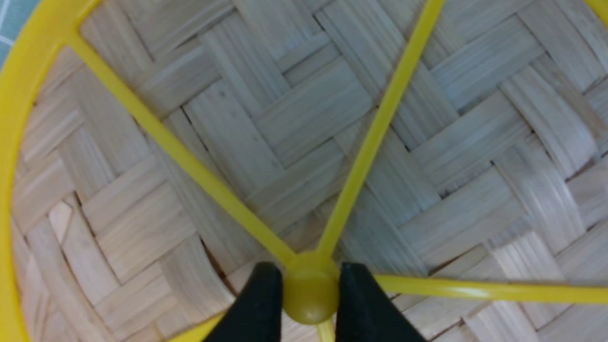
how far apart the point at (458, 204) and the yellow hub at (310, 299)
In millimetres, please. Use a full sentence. In the real scene, the point at (458, 204) and the yellow hub at (310, 299) are separated by 46mm, point to point.
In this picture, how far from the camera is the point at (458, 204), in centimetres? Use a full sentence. The depth of the point at (458, 204) is 12.4cm.
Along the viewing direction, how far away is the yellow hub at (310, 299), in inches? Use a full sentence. The yellow hub at (310, 299) is at a depth of 4.2in.
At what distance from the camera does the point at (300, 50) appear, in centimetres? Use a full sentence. Measured from the camera, the point at (300, 50) is 11.7cm away.
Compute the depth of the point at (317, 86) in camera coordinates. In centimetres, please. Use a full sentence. The distance from the camera to the point at (317, 86) is 11.7cm.
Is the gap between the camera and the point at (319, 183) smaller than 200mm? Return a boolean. true
